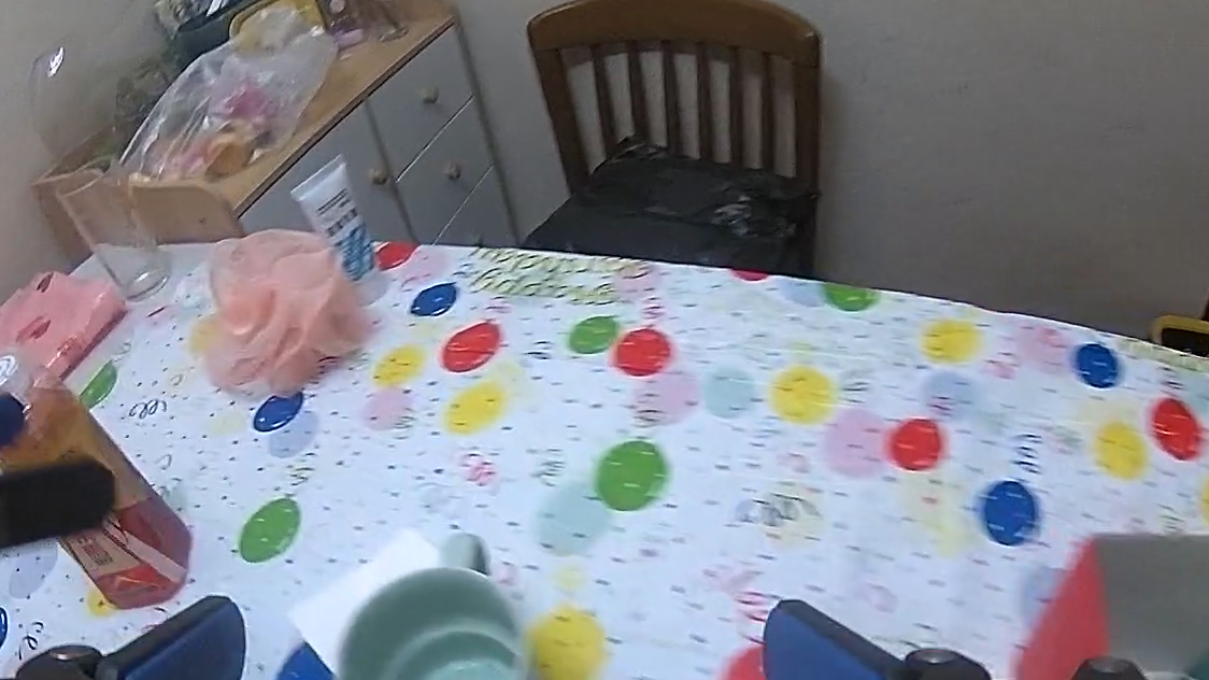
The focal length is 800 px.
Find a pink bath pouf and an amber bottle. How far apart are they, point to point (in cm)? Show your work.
Pink bath pouf: at (283, 315), depth: about 56.5 cm
Amber bottle: at (138, 547), depth: about 45.9 cm
Gap in the image plane: about 16.9 cm
Depth gap = 56.5 - 45.9 = 10.6 cm
Distance = sqrt(gap in the image plane^2 + depth gap^2) = sqrt(16.9^2 + 10.6^2) = 19.9 cm
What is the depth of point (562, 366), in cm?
55.6
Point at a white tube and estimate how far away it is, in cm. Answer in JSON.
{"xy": [337, 213], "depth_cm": 61.3}
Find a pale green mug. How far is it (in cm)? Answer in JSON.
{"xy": [444, 676], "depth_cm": 39.5}
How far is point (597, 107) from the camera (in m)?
1.220
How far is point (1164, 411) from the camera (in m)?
0.398
